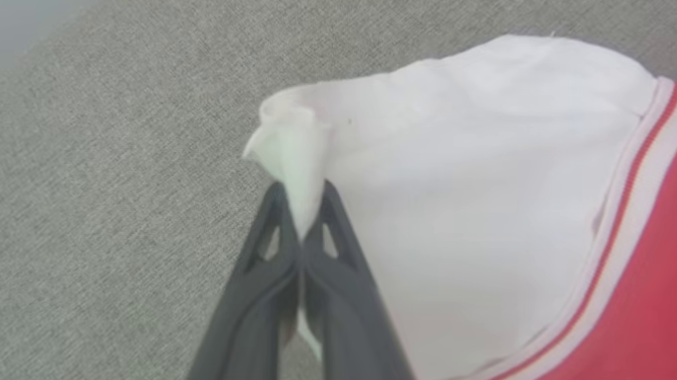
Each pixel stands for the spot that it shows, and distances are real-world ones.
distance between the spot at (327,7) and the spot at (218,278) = 13.1 cm.
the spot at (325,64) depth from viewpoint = 21.9 cm.
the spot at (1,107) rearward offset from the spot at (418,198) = 7.2 cm.
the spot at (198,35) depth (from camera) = 23.6 cm.
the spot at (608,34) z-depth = 20.6 cm.
